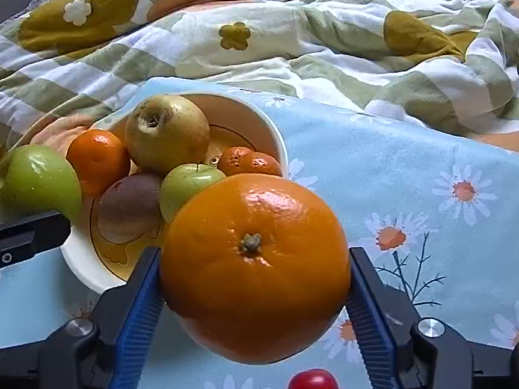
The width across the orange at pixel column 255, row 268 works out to 5.2 cm.
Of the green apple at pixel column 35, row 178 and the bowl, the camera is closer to the green apple.
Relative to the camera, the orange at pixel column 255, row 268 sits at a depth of 8.8 cm.
